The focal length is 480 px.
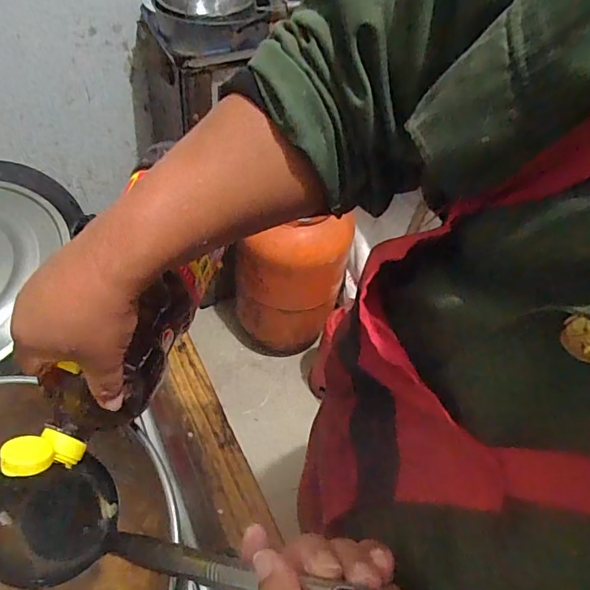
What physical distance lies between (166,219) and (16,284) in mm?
399

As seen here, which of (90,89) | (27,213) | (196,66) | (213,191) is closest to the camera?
(213,191)

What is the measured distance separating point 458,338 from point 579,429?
0.077 meters

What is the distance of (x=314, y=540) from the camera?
0.273m

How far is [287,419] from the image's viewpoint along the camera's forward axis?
142.3 cm

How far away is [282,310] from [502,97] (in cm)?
114.3

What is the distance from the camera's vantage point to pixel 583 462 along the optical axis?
0.664 ft

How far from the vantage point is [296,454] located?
1348 millimetres

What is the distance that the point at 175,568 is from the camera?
315 millimetres

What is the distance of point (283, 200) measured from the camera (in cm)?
33.2

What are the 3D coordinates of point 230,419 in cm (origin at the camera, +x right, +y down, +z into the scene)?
(-19.8, 37.5, 138.4)

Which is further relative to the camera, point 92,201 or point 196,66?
point 92,201

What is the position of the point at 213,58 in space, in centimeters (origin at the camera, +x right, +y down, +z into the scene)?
(-17.7, -48.7, 101.9)

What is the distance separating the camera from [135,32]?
118.7cm

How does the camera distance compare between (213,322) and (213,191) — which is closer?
(213,191)

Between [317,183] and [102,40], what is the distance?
1.097 m

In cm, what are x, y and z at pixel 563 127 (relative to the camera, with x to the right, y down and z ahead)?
(10.5, -6.6, 21.7)

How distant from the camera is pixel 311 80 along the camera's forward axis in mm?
307

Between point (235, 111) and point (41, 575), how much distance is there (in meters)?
0.398

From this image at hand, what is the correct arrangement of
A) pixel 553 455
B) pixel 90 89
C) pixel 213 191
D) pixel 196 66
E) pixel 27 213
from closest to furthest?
pixel 553 455, pixel 213 191, pixel 27 213, pixel 196 66, pixel 90 89

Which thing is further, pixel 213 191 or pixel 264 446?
pixel 264 446

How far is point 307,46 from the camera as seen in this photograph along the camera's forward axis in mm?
313

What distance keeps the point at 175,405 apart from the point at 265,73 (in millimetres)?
790
